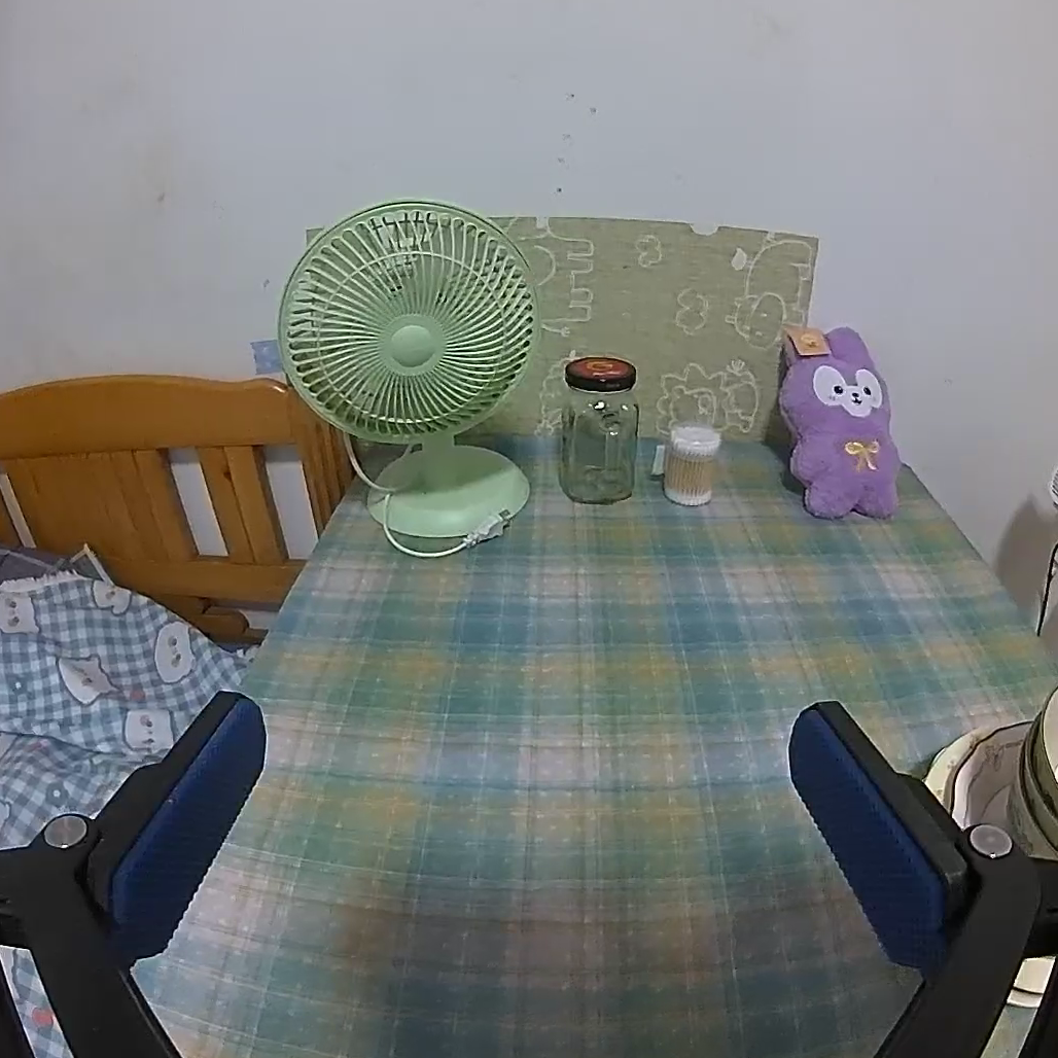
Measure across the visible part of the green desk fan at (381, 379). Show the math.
Physical size ≈ 19.8 cm
Edge pixels: (289, 379), (519, 379)
Size in pixels = 519 - 289 = 230 px
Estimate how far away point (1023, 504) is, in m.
0.783
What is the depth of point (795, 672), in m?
0.452
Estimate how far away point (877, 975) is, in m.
0.240
